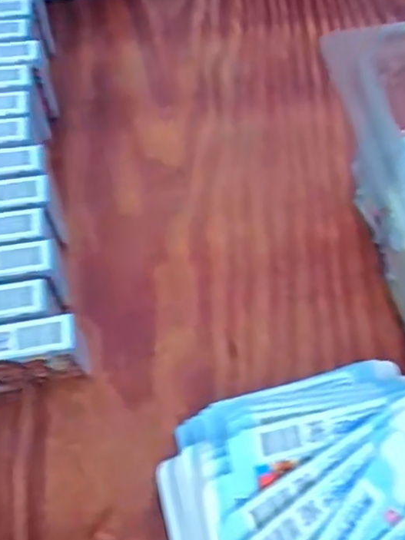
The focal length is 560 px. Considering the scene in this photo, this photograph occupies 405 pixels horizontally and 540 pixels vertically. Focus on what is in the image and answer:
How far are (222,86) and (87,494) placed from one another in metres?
0.33

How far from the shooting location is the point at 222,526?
1.009 ft

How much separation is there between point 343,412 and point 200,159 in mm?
231

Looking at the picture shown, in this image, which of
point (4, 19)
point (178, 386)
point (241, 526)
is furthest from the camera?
point (4, 19)

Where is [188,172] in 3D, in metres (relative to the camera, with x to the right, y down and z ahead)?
(-0.011, -0.079, 0.450)

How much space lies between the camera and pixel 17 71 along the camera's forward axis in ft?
1.32

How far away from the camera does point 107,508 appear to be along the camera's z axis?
35.8cm

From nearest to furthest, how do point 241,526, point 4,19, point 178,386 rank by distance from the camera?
1. point 241,526
2. point 178,386
3. point 4,19

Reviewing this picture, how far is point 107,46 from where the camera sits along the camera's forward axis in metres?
0.49

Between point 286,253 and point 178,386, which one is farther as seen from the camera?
point 286,253

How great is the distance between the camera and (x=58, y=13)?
52.0 cm

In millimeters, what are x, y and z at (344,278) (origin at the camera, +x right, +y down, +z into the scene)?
(108, 6, 422)

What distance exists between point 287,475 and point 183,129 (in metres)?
0.28

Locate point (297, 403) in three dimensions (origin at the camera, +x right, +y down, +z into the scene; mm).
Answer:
(57, 78, 339)

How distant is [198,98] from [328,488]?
1.042ft

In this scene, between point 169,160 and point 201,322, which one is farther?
point 169,160

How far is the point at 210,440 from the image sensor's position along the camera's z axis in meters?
0.34

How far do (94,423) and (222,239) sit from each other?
158 millimetres

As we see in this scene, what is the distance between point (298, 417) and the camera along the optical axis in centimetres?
32.8

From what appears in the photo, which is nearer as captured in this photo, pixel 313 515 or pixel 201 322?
pixel 313 515

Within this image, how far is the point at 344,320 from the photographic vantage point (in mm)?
412

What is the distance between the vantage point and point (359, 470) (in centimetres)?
31.5

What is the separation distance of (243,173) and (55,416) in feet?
0.74
